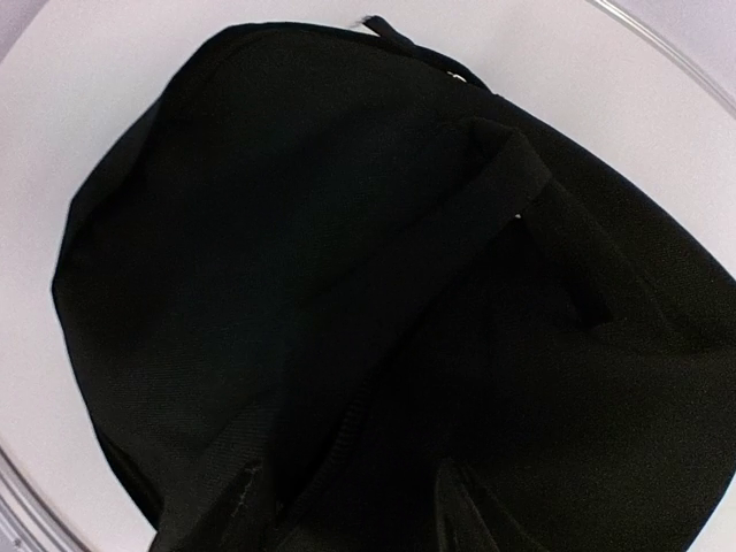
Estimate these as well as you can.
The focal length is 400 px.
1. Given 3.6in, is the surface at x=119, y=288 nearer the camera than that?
no
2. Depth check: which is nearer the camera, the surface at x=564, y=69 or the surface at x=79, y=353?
surface at x=79, y=353
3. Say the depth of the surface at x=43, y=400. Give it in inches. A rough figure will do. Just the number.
11
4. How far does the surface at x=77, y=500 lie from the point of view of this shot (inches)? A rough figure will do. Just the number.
10
